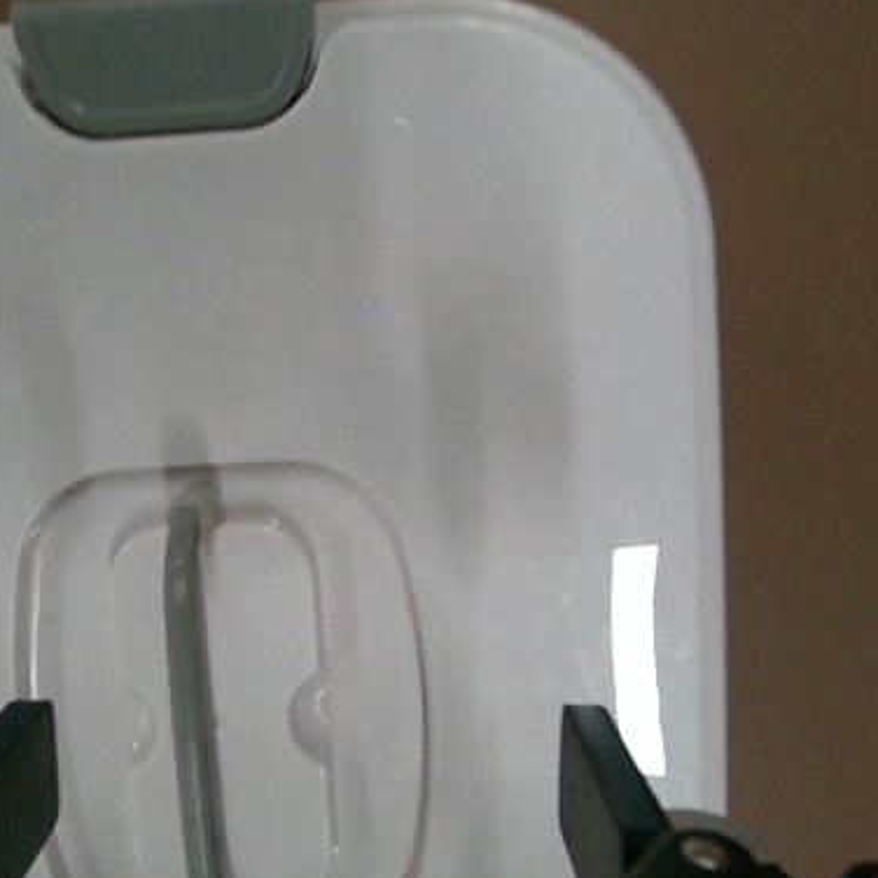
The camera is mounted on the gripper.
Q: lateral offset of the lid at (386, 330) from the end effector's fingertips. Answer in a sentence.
The left/right gap between the gripper fingers and the lid measures 1.5 centimeters right.
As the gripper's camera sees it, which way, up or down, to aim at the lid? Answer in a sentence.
The gripper, to aim squarely at the lid, must move in the image up.
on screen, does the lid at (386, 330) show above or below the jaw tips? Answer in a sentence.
The lid at (386, 330) appears above the jaw tips in the camera image.
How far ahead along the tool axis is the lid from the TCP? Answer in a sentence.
In the gripper's forward direction, the gap from the tips to the lid measures 4.3 centimeters.
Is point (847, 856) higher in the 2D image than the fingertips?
No.
